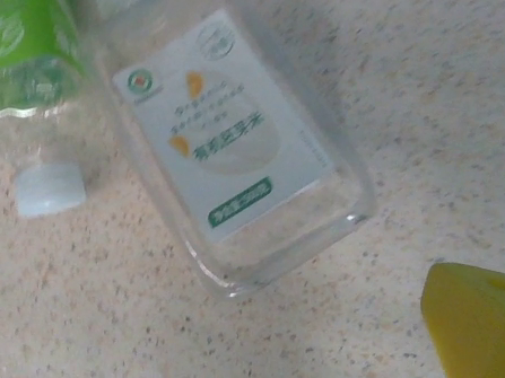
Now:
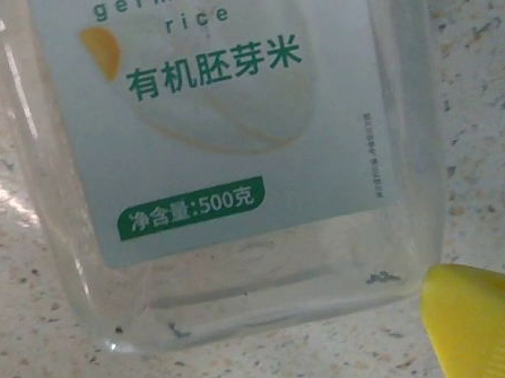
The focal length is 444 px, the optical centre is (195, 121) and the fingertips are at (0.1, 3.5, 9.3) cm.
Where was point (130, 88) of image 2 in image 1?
[195, 157]
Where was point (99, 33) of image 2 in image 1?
[176, 139]
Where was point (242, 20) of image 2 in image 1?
[233, 113]
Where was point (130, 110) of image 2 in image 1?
[198, 166]
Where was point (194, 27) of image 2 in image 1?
[215, 123]
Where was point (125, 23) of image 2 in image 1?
[186, 131]
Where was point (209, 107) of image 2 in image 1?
[232, 154]
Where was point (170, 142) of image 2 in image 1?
[221, 174]
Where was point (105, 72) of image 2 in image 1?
[183, 154]
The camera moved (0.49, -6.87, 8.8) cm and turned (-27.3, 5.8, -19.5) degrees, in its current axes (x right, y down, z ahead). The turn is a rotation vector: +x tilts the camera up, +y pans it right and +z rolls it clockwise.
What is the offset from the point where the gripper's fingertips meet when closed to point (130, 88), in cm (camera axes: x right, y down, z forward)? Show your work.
In image 1: (195, 157)
Lens distortion: small
Corrected for the turn = (195, 157) rotated by (27.3, -5.8, 19.5) degrees = (173, -71)
Disparity in y = -71 - 88 = -159 px
Pixels from centre = -71 - 121 = -192 px
Depth = (focal length * move down - pixels from centre * move ahead) / disparity = (444 * (-6.87) - (-192) * 8.8) / (-159) = (-3050.28 - (-1689.6)) / (-159) = -1360.68 / (-159) = 8.6 cm
Right of the camera = (x - centre x) * depth / focal length = (130 - 195) * 8.6 / 444 = -1.3 cm
Down from the camera = (y - centre y) * depth / focal length = (88 - 121) * 8.6 / 444 = -0.6 cm
From the fingertips = (right, down, depth) - fingertips = (-1.3, -0.6, 8.6) - (0.1, 3.5, 9.3) = (-1.4, -4.1, -0.7) cm
Between the fingers? no
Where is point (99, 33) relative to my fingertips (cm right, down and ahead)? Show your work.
In image 1: (176, 139)
Lens distortion: small
Corrected for the turn = (176, 139) rotated by (27.3, -5.8, 19.5) degrees = (160, -100)
Disparity in y = -100 - 33 = -133 px
Pixels from centre = -100 - 121 = -221 px
Depth = (focal length * move down - pixels from centre * move ahead) / disparity = (444 * (-6.87) - (-221) * 8.8) / (-133) = (-3050.28 - (-1944.8)) / (-133) = -1105.48 / (-133) = 8.3 cm
Right of the camera = (x - centre x) * depth / focal length = (99 - 195) * 8.3 / 444 = -1.8 cm
Down from the camera = (y - centre y) * depth / focal length = (33 - 121) * 8.3 / 444 = -1.6 cm
From the fingertips = (right, down, depth) - fingertips = (-1.8, -1.6, 8.3) - (0.1, 3.5, 9.3) = (-1.9, -5.1, -1.0) cm
Between the fingers? no
